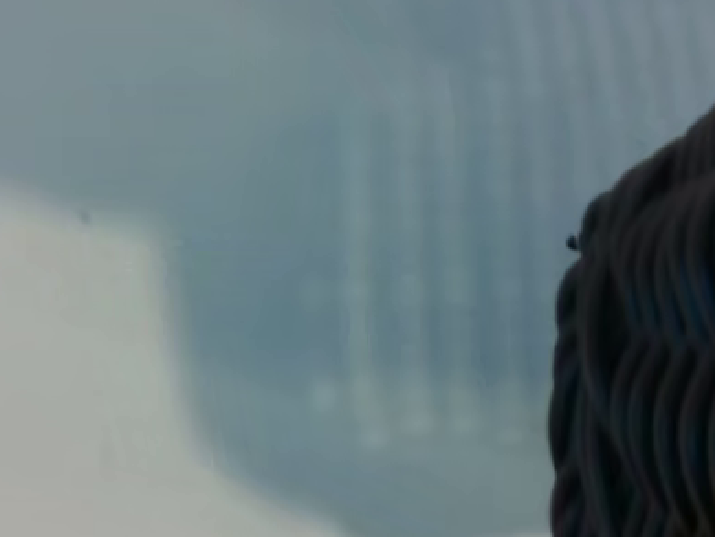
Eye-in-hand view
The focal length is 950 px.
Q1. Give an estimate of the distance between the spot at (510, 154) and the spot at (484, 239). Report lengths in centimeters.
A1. ~2.2 cm

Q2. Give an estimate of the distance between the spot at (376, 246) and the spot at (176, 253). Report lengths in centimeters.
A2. ~4.8 cm

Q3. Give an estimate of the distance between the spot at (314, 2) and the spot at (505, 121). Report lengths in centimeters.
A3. ~5.6 cm

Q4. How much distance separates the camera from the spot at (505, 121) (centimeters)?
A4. ~24.1 cm

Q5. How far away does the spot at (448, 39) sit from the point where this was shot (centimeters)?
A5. ~23.7 cm

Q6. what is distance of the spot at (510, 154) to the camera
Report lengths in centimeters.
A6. ~24.2 cm

